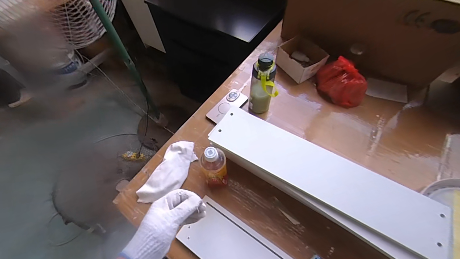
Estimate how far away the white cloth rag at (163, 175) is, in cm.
63.2
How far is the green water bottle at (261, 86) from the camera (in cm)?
66.4
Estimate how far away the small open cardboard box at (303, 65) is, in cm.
84.0
